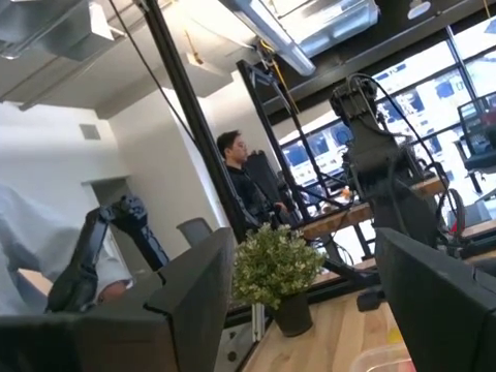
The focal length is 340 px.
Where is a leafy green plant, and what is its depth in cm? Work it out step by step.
Location: (277, 262)
Edge pixels: (269, 306), (286, 226)
Size in pixels = sqrt((286 - 269)^2 + (306 - 226)^2) = 82 px
Real size ≈ 15.9 cm
Depth = focal length * real size / size in pixels = 340 * 15.9 / 82 = 65.9 cm
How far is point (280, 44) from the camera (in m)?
3.332
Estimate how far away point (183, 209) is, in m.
4.022
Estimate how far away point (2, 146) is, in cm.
316.6
